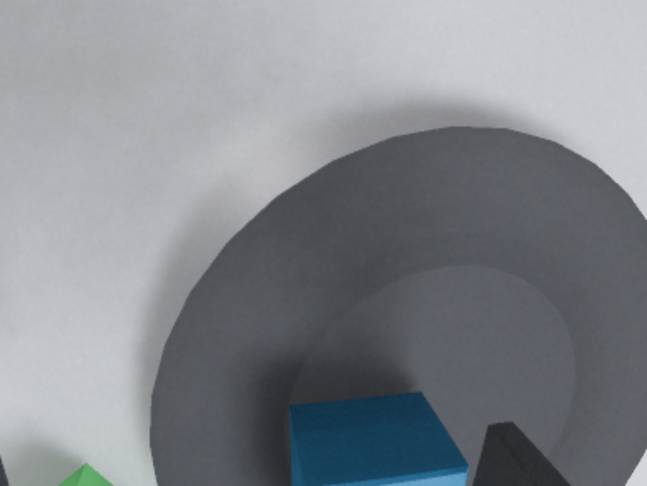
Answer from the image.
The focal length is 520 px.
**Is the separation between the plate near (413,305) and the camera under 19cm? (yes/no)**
yes

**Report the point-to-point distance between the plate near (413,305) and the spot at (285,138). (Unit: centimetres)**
about 6.0cm

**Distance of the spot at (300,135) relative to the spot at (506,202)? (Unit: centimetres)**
about 6.0cm

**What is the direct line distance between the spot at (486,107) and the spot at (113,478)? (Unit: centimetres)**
about 16.7cm

